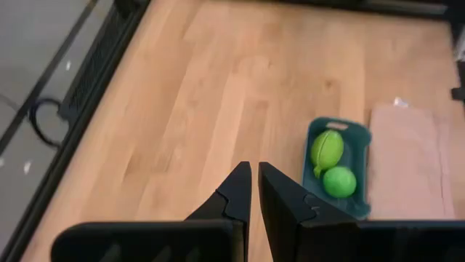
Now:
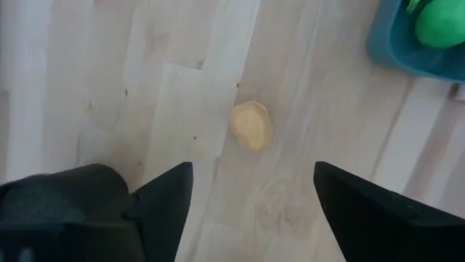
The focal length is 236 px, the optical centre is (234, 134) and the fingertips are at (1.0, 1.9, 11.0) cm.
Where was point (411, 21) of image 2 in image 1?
[320, 182]
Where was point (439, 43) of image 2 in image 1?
[339, 195]
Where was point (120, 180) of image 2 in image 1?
out of view
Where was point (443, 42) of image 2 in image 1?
[341, 194]
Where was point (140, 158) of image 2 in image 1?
out of view
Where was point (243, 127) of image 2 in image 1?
out of view
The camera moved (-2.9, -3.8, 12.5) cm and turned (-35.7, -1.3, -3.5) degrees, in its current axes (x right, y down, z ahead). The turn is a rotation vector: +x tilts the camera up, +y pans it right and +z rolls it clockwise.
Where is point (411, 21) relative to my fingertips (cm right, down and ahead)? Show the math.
Same point in image 1: (320, 182)
Lens distortion: small
Corrected for the turn = (320, 182) rotated by (35.7, 1.3, 3.5) degrees = (334, 34)
Shift in x = 334 - 411 = -77 px
Pixels from centre = 334 - 234 = 100 px
Depth = (focal length * move right - pixels from centre * move ahead) / shift = (236 * (-2.9) - 100 * 12.5) / (-77) = (-684.4 - 1250) / (-77) = -1934.4 / (-77) = 25.1 cm
Right of the camera ~ 19.1 cm
Down from the camera ~ -12.1 cm
From the fingertips = (right, down, depth) - fingertips = (19.1, -12.1, 25.1) - (1.0, 1.9, 11.0) = (18.1, -14.0, 14.1) cm
Between the fingers? no
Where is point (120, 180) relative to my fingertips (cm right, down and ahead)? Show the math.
Same point in image 1: out of view, so can't triangulate
Estimated depth ~ 30.5 cm
Right of the camera ~ -14.7 cm
Down from the camera ~ 6.1 cm
From the fingertips = (right, down, depth) - fingertips = (-14.7, 6.1, 30.5) - (1.0, 1.9, 11.0) = (-15.7, 4.2, 19.5) cm
Between the fingers? no
